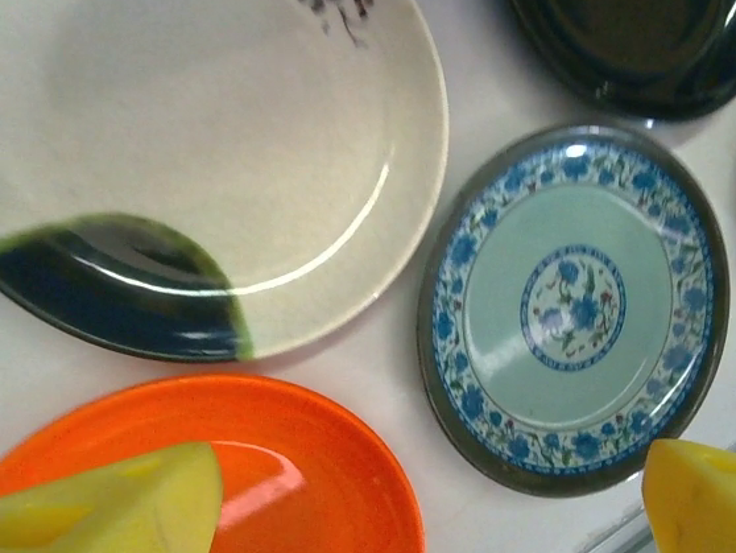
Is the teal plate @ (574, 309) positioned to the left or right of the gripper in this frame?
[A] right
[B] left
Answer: A
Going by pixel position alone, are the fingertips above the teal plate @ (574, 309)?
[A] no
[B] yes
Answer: A
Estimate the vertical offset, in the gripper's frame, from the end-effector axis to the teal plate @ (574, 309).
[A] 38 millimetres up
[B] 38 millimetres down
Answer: B
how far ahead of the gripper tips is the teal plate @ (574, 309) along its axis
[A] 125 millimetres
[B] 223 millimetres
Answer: A
